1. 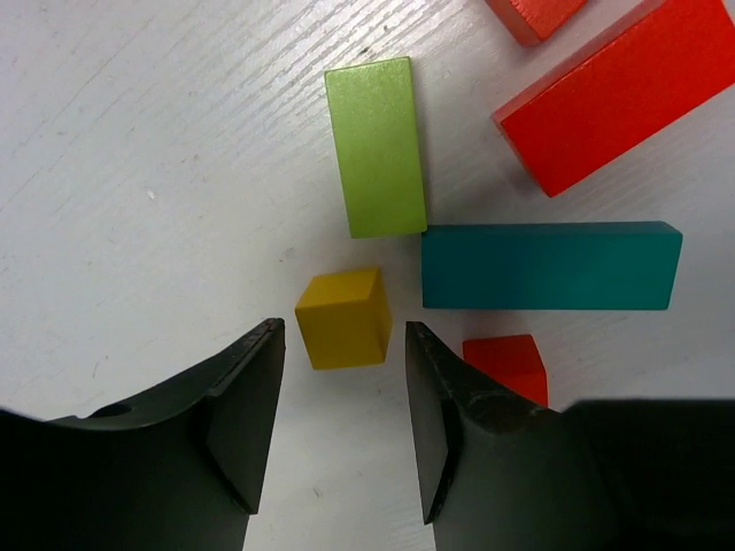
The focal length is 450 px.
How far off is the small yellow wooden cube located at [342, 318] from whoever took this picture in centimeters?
Around 14.2 centimeters.

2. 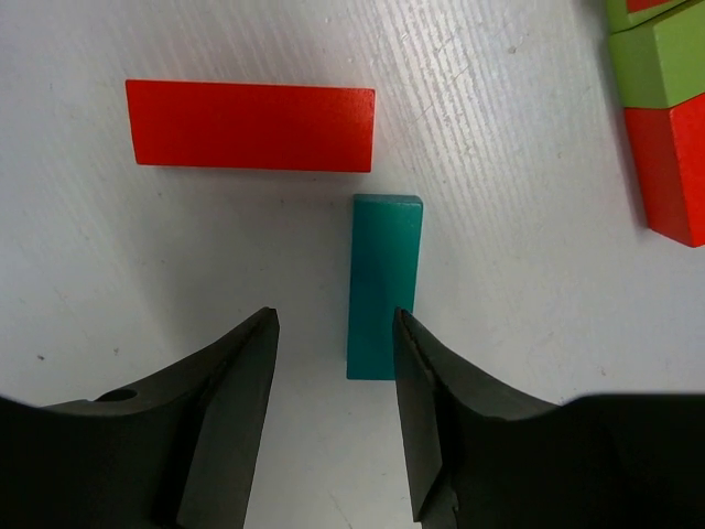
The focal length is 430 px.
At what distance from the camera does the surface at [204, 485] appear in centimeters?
Around 8.0 centimeters.

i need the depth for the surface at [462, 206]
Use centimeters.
Around 16.6 centimeters.

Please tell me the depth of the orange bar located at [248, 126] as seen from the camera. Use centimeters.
Around 13.3 centimeters.

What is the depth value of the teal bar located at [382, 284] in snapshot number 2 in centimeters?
Around 16.5 centimeters.

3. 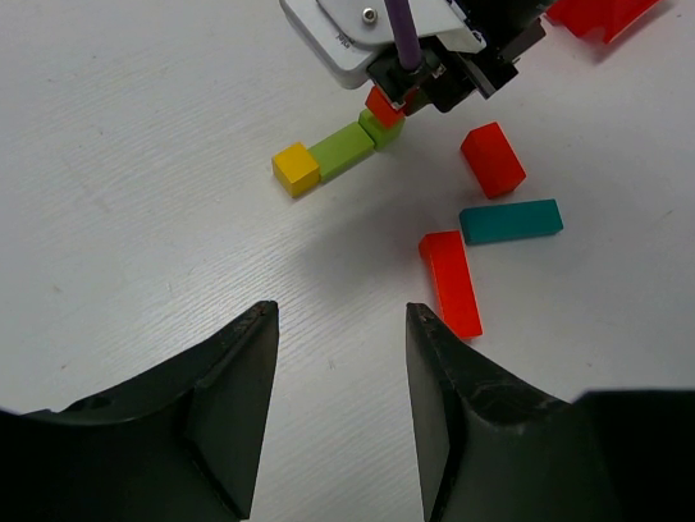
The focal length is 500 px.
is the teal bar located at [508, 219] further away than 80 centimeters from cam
No.

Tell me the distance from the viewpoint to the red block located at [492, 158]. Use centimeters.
Around 37.7 centimeters.

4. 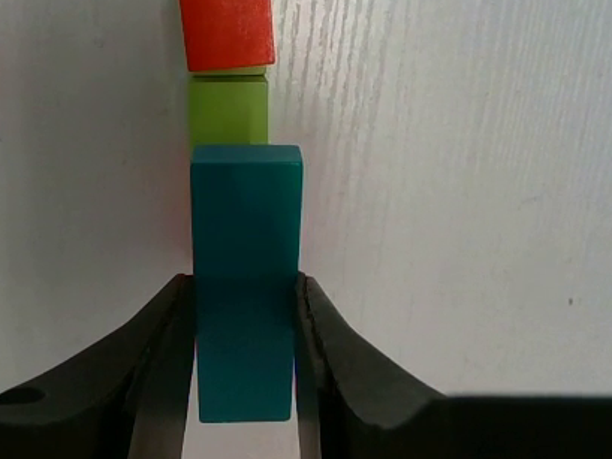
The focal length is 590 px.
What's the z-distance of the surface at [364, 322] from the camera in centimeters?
Around 24.4 centimeters.

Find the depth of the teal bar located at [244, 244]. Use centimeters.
Around 13.7 centimeters.

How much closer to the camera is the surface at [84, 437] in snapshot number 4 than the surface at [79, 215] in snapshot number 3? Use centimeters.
29.8 centimeters.

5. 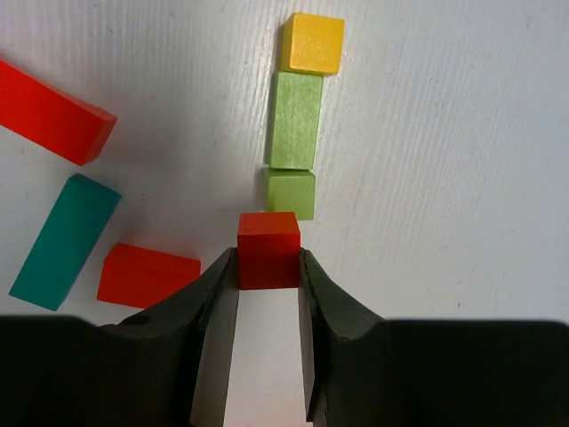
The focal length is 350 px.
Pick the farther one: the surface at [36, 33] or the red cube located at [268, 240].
The surface at [36, 33].

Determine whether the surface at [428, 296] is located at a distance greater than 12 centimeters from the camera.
Yes.

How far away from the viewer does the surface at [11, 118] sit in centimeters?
Around 15.1 centimeters.

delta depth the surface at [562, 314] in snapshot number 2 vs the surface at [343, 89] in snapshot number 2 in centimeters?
Around 5.4 centimeters.

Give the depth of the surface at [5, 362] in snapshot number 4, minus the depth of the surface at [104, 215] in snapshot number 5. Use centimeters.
4.6 centimeters.

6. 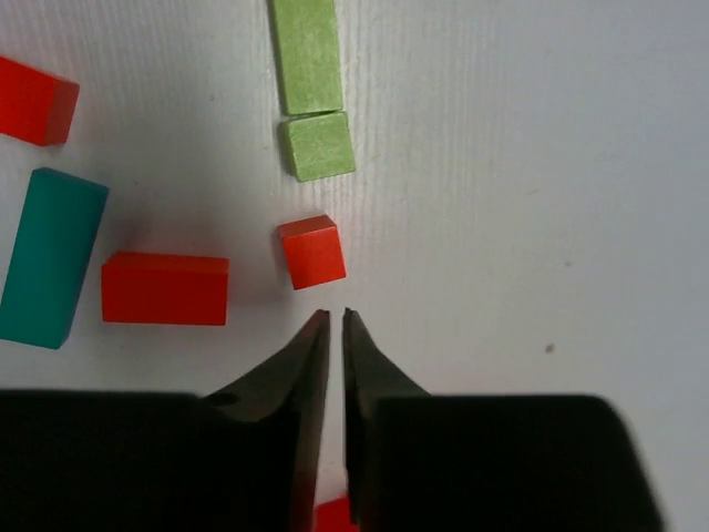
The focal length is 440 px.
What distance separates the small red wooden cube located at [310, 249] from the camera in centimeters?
Around 19.1 centimeters.

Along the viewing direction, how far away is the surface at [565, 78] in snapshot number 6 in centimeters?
Around 21.8 centimeters.

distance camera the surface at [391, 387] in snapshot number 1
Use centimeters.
Around 18.1 centimeters.

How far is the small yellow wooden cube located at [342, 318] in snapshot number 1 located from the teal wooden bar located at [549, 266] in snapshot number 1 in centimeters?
Around 6.6 centimeters.

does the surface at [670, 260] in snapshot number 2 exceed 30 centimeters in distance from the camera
No.

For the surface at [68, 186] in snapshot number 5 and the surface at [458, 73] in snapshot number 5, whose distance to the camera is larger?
The surface at [458, 73] in snapshot number 5.

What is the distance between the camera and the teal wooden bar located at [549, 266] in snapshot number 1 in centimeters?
Around 13.8 centimeters.

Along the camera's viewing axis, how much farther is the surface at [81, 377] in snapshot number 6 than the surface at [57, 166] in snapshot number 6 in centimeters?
Around 3.0 centimeters.

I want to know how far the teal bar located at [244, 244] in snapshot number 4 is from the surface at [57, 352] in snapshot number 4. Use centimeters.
Around 13.5 centimeters.

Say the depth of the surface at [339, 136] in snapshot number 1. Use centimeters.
Around 13.1 centimeters.

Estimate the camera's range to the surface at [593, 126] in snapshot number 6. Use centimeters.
Around 23.0 centimeters.

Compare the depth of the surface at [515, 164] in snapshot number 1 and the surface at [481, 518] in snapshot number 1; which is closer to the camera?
The surface at [481, 518] in snapshot number 1.

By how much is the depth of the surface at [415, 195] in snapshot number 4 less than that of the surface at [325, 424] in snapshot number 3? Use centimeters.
10.6 centimeters.

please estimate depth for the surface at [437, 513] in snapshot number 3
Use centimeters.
Around 9.5 centimeters.

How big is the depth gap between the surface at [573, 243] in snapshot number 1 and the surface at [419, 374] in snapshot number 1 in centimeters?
Around 2.1 centimeters.

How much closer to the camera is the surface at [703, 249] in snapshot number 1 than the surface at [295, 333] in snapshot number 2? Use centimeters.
4.6 centimeters.

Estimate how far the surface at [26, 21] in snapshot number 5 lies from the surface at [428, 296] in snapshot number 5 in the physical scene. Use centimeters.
Around 28.4 centimeters.

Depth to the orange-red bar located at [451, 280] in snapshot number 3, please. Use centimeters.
Around 34.4 centimeters.

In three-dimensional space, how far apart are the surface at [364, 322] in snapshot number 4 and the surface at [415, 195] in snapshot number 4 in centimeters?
Around 5.7 centimeters.

